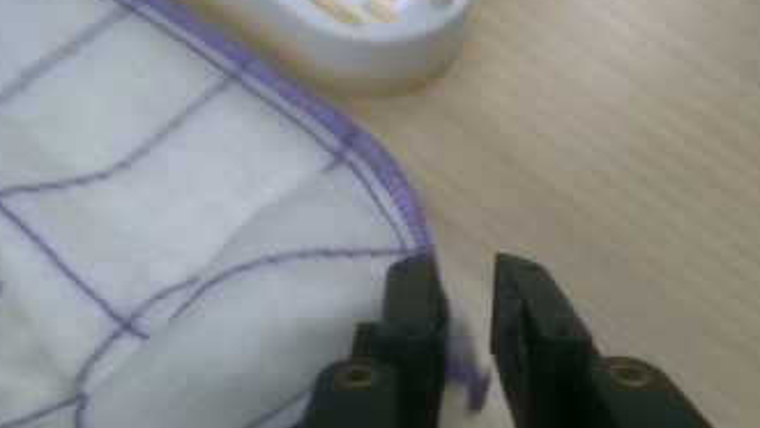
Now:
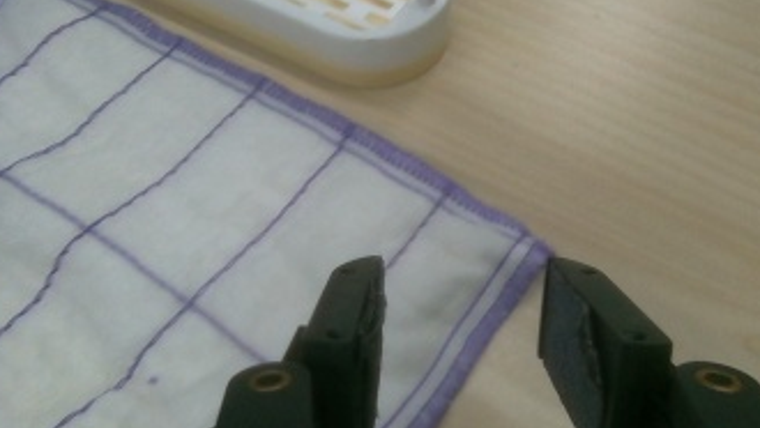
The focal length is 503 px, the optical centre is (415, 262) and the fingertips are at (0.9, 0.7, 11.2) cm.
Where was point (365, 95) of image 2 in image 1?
[354, 105]
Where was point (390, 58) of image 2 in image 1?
[389, 65]
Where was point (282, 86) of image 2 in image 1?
[273, 66]
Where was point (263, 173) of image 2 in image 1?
[240, 183]
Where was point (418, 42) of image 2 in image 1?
[424, 50]
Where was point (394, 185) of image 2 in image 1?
[379, 217]
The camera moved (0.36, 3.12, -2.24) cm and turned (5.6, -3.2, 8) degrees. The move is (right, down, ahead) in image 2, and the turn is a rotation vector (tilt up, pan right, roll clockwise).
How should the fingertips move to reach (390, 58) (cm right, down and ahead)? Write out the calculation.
In image 1: (389, 65)
Lens distortion: small
Without the rotation = (389, 65) rotated by (-5.6, 3.2, -8) degrees = (395, 123)
Shift in y = 123 − 58 = 65 px
Pixels from centre = 123 − 262 = -139 px
Depth = (focal length × move down − pixels from centre × move ahead) / shift = (503 × 3.12 − (-139) × (-2.24)) / 65 = (1569.36 − 311.36) / 65 = 1258 / 65 = 19.4 cm
Right of the camera = (x − centre x) × depth / focal length = (390 − 415) × 19.4 / 503 = -1.0 cm
Down from the camera = (y − centre y) × depth / focal length = (58 − 262) × 19.4 / 503 = -7.9 cm
Offset = (right, down, depth) − fingertips = (-1.0, -7.9, 19.4) − (0.9, 0.7, 11.2) = (-1.9, -8.6, 8.2) cm
If I closed now, would that point be between the fingertips? no
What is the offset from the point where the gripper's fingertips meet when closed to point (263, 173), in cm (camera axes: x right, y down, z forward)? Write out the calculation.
In image 1: (240, 183)
Lens distortion: small
Without the rotation = (240, 183) rotated by (-5.6, 3.2, -8) degrees = (267, 256)
Shift in y = 256 − 173 = 83 px
Pixels from centre = 256 − 262 = -6 px
Depth = (focal length × move down − pixels from centre × move ahead) / shift = (503 × 3.12 − (-6) × (-2.24)) / 83 = (1569.36 − 13.44) / 83 = 1555.92 / 83 = 18.7 cm
Right of the camera = (x − centre x) × depth / focal length = (263 − 415) × 18.7 / 503 = -5.7 cm
Down from the camera = (y − centre y) × depth / focal length = (173 − 262) × 18.7 / 503 = -3.3 cm
Offset = (right, down, depth) − fingertips = (-5.7, -3.3, 18.7) − (0.9, 0.7, 11.2) = (-6.6, -4.0, 7.5) cm
If I closed now, would that point be between the fingertips? no
